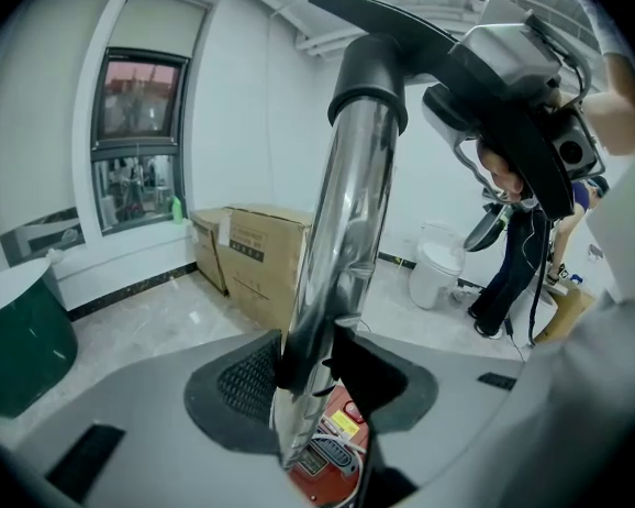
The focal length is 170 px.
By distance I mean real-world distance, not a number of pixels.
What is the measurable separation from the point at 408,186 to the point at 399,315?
131.1 cm

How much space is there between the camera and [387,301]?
1.287 m

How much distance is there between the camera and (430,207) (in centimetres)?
155.6

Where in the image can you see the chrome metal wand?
[342,233]

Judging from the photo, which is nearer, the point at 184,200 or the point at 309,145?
the point at 184,200

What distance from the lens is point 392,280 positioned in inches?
62.17

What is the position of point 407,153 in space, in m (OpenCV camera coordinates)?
(0.961, -1.059, 1.486)

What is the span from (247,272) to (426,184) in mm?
1849

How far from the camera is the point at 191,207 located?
1.131m

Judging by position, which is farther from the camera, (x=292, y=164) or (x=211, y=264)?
(x=292, y=164)

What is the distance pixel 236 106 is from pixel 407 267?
2.428 m

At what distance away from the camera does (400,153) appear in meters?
1.517

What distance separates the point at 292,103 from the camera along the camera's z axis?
1.489 metres

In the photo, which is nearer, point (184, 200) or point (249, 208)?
point (249, 208)

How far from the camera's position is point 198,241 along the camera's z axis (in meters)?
1.022

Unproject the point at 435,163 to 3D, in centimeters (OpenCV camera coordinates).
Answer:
(122.5, -92.0, 138.2)

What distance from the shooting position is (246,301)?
86.8 cm

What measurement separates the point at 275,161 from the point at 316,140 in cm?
72.3
